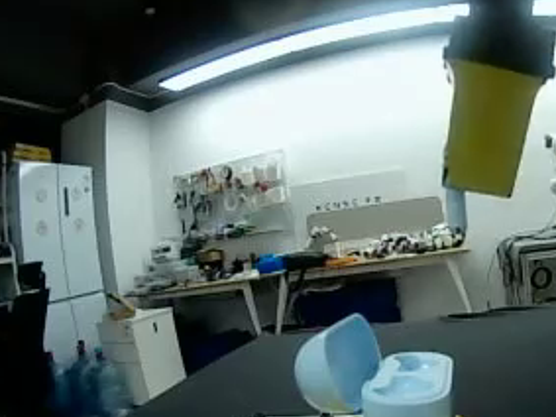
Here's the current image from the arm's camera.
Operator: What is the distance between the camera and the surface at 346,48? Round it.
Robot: 11 feet
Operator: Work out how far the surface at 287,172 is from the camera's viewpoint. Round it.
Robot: 11 feet
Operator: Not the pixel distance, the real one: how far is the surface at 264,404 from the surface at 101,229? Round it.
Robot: 11 feet
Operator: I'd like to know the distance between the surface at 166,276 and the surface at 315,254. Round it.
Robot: 5 feet
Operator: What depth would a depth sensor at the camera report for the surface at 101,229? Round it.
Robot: 11 feet
